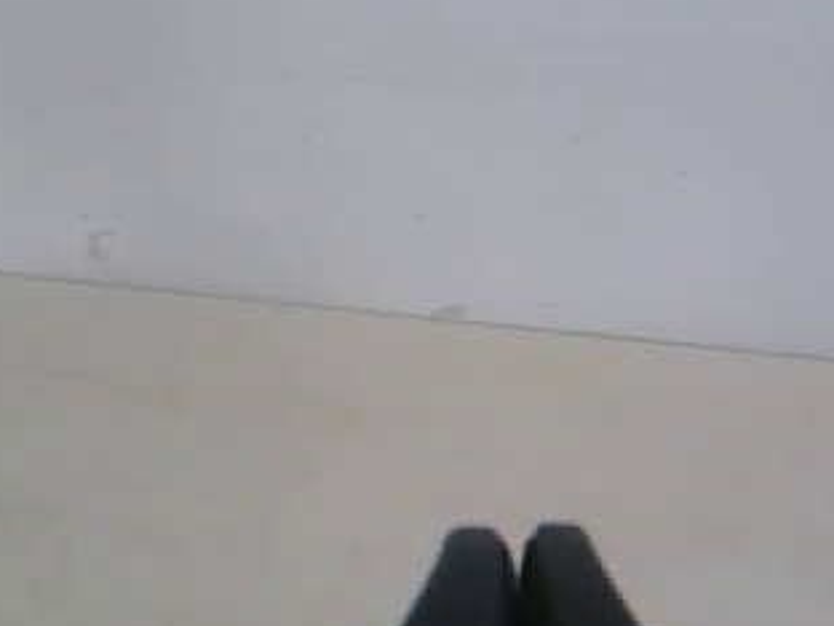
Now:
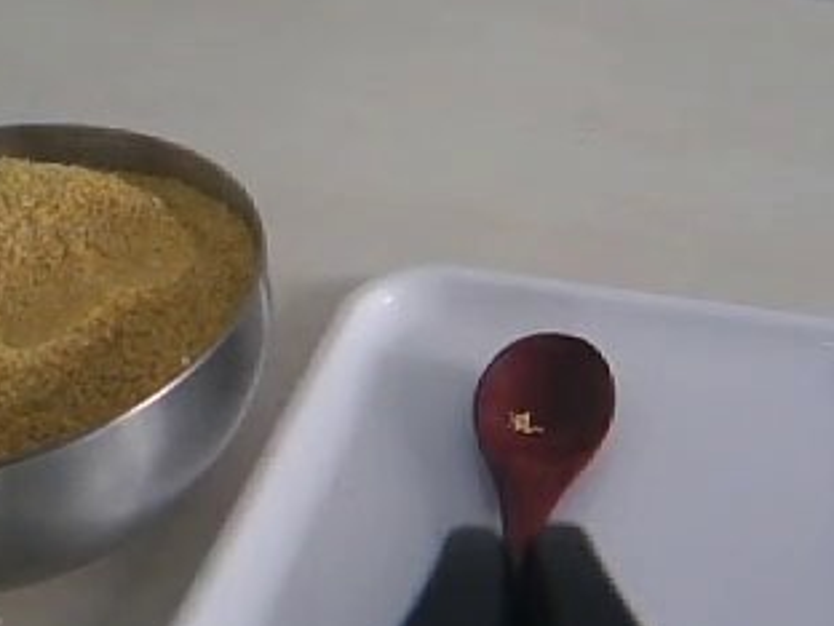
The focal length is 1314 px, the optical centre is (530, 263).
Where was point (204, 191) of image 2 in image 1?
out of view
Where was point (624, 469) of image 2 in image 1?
out of view
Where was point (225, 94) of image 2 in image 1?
[243, 518]
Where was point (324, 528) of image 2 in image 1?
out of view
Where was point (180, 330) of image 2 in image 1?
out of view
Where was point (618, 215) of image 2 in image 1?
out of view
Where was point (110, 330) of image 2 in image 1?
out of view
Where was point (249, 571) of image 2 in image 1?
out of view
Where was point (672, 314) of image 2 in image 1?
out of view
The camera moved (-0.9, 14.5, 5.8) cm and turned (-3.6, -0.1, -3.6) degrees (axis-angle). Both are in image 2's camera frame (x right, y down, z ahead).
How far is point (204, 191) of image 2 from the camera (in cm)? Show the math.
Same point in image 1: out of view, so can't triangulate
Depth ≈ 38.2 cm
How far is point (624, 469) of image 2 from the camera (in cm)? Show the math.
Same point in image 1: out of view, so can't triangulate
Depth ≈ 38.3 cm
